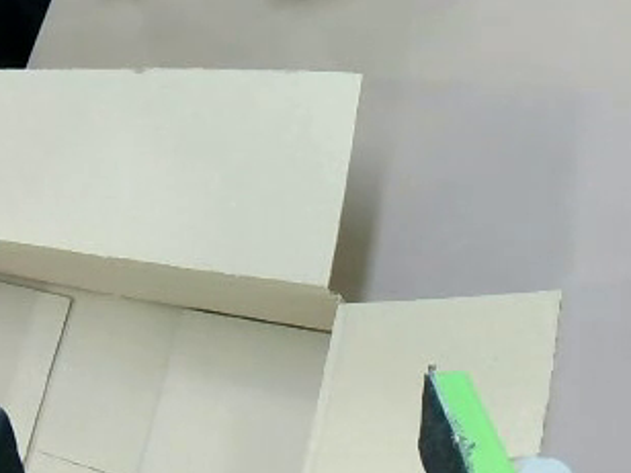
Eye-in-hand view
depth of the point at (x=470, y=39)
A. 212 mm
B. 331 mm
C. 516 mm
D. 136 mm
C
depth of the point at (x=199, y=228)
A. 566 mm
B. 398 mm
B
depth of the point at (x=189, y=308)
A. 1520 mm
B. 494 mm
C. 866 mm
B
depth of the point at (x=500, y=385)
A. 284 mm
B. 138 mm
A
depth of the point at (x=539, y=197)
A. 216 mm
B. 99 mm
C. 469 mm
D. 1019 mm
C
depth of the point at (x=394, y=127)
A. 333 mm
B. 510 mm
B
